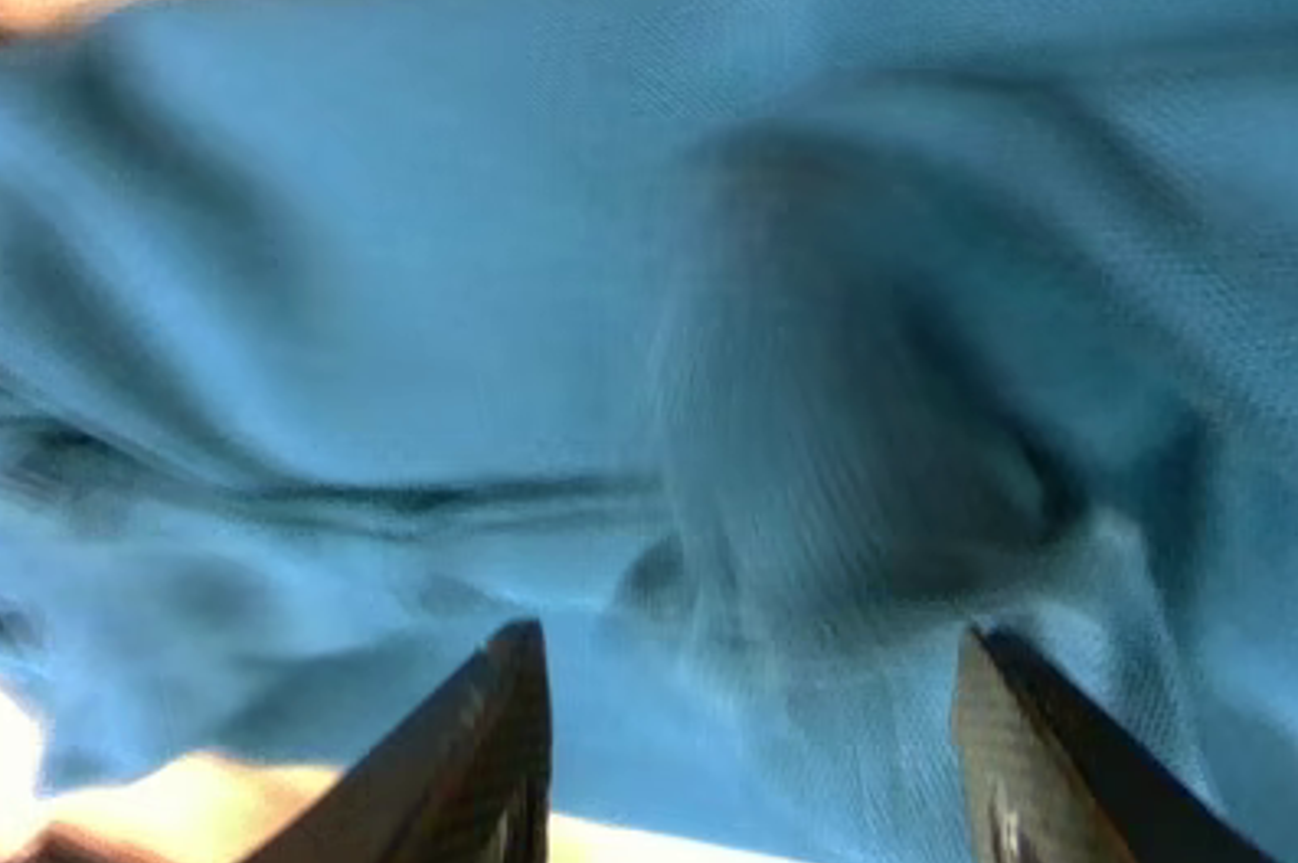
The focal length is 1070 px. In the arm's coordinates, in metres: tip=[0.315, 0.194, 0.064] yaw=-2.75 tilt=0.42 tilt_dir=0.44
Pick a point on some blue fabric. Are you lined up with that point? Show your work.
Blue fabric: at (858, 331)
Spot straight below the gripper: (966, 358)
Offset right in the picture ~ -0.014 m
Offset up in the picture ~ 0.003 m
Picture right, in the arm's axes = (cos(yaw), sin(yaw)) = (cos(-2.75), sin(-2.75)) = (-0.924, -0.382)
Picture up, in the arm's axes = (-sin(yaw), cos(yaw)) = (0.382, -0.924)
Move = offset right * picture right + offset up * picture up = -0.014 * (-0.924, -0.382) + 0.003 * (0.382, -0.924) = (0.014, 0.003) m
Target = tip + move = (0.315, 0.194) + (0.014, 0.003) = (0.329, 0.197) m
Distance to move = sqrt(0.014**2 + 0.003**2) = 0.014 m
Lined up (within 0.02 m)? 0.014 < 0.02, so yes
